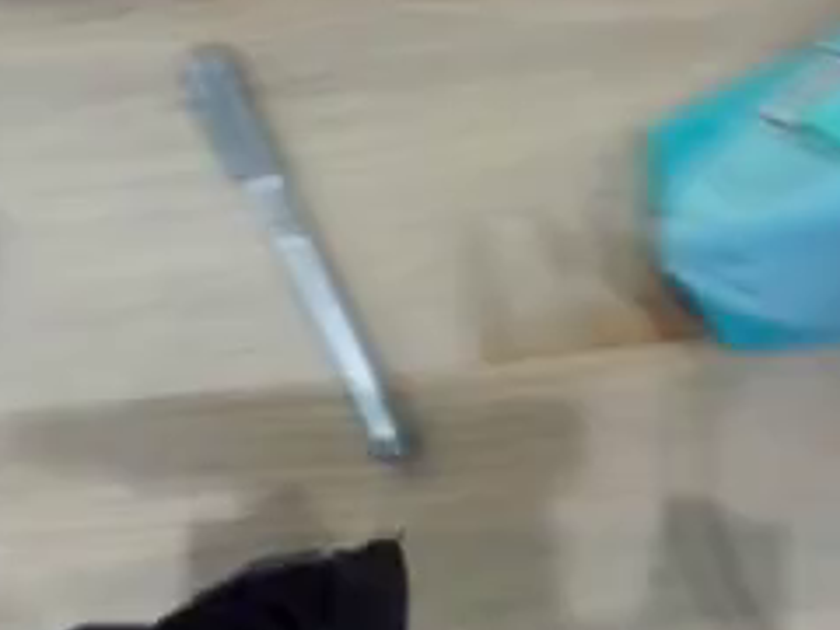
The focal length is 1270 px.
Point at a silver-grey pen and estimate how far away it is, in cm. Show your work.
Location: (218, 89)
Opposite edges: (200, 51), (385, 459)
Size in pixels = √((385 − 200)² + (459 − 51)²) = 448 px
Real size ≈ 14.0 cm
Depth = focal length × real size / size in pixels = 1270 × 14.0 / 448 = 39.7 cm
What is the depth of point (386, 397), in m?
0.407
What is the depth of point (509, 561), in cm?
41.0
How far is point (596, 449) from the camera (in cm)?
41.4
